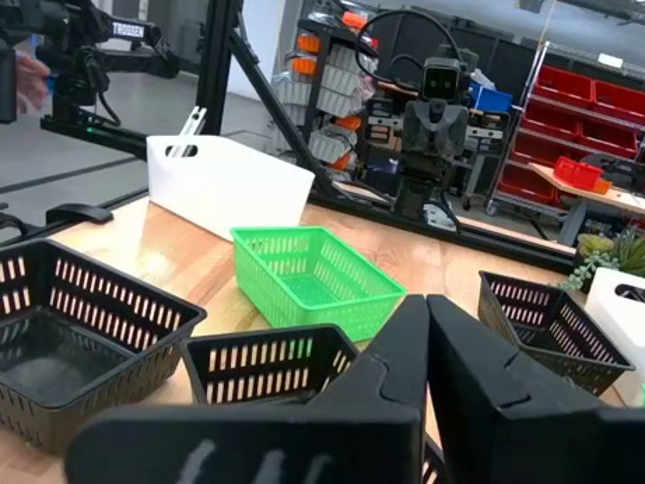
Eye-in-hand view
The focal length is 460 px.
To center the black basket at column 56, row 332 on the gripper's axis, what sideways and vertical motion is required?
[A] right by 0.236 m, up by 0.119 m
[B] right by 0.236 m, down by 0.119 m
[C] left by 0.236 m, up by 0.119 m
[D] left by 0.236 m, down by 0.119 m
D
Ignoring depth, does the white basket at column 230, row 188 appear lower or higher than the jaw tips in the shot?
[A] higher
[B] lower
A
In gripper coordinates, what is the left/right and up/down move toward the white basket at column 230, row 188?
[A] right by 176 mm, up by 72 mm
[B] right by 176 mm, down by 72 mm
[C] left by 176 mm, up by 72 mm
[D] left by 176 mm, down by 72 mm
D
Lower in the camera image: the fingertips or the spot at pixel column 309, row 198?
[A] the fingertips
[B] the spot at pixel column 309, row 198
A
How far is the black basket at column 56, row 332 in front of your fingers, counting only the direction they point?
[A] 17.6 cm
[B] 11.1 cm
A
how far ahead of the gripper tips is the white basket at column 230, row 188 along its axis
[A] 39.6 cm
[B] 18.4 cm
A
